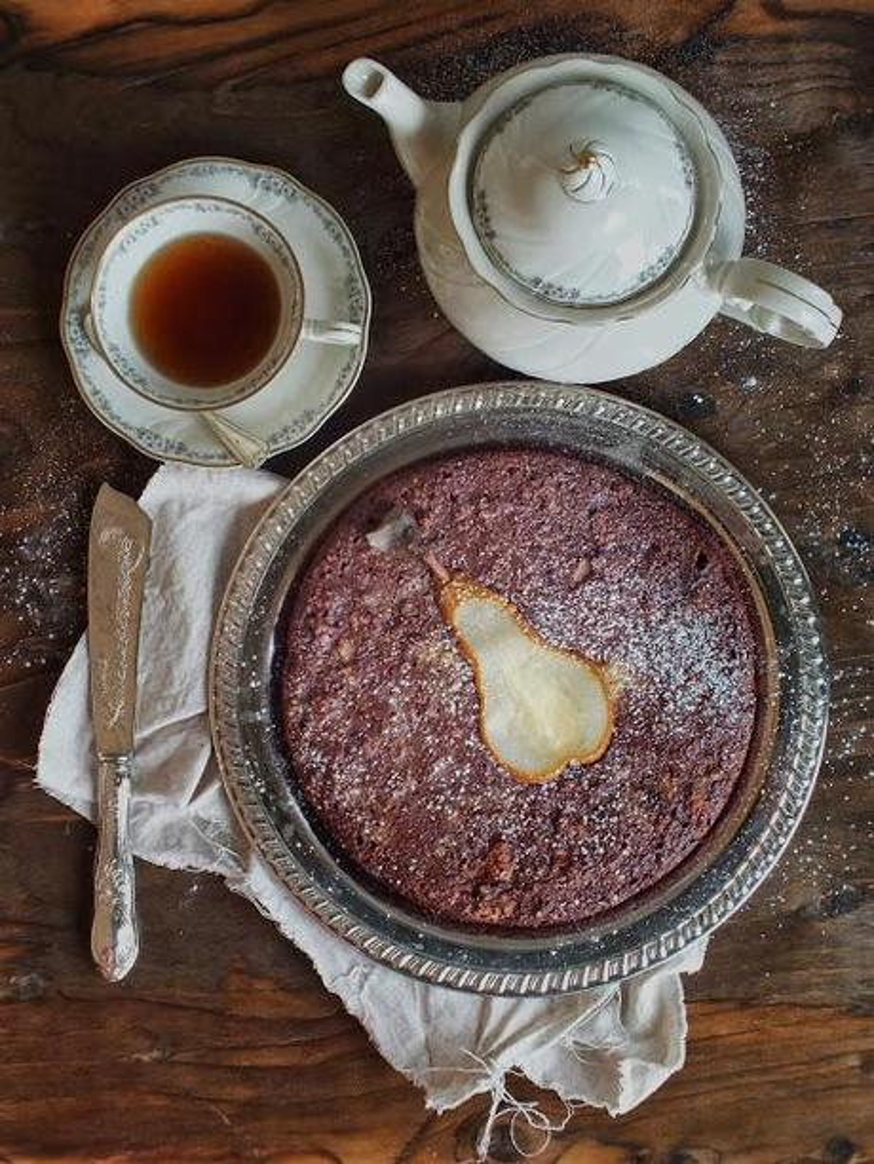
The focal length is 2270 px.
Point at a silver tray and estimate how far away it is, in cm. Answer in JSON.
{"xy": [700, 872], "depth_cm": 114.9}
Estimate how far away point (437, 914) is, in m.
1.146
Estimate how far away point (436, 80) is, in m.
1.134
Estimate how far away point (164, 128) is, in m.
1.136
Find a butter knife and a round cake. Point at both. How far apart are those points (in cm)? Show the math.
Butter knife: at (114, 713), depth ~ 112.7 cm
Round cake: at (434, 688), depth ~ 113.7 cm
Difference across the image ~ 15.9 cm
Depth difference = 113.7 - 112.7 = 1.0 cm
Straight-line distance = sqrt(difference across the image**2 + depth difference**2) = sqrt(15.9**2 + 1.0**2) = 15.9 cm
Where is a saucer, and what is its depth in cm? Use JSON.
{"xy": [304, 367], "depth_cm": 111.8}
